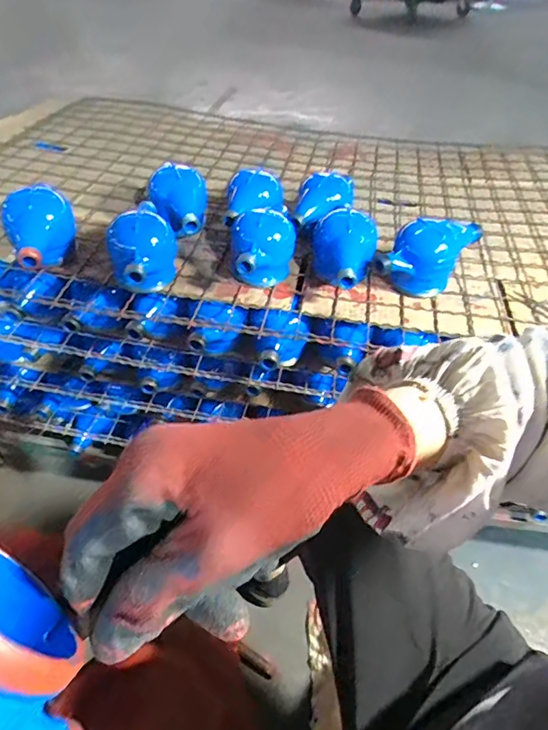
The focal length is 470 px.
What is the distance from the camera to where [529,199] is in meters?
0.823

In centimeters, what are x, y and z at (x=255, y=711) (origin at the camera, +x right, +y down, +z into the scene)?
(-2.7, 49.3, 67.0)

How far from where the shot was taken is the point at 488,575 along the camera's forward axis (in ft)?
2.798

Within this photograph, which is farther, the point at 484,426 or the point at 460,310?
the point at 460,310

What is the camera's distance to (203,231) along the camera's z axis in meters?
0.731

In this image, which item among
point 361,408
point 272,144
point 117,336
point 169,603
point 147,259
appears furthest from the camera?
point 272,144

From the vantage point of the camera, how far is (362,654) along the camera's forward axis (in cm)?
40.0

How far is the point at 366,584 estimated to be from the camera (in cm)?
42.0

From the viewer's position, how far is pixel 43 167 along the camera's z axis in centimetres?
81.8

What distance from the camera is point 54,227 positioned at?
23.79 inches

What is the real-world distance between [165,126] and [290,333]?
26.84 inches

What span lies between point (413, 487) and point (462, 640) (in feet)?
0.675

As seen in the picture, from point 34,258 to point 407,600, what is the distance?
1.761 feet

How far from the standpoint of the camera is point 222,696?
67.3 centimetres

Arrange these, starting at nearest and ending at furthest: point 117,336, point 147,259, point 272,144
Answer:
point 147,259, point 117,336, point 272,144

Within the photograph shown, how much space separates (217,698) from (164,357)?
1.613 feet

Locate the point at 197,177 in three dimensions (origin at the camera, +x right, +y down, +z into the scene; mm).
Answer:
(-110, -272, 680)

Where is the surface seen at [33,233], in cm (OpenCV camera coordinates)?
(-29.8, -16.3, 58.4)

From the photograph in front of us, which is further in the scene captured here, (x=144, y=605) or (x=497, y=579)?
(x=497, y=579)

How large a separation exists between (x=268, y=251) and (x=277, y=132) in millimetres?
554

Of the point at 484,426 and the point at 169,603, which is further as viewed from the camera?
the point at 484,426

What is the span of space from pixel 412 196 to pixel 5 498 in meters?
0.993

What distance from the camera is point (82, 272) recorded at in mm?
622
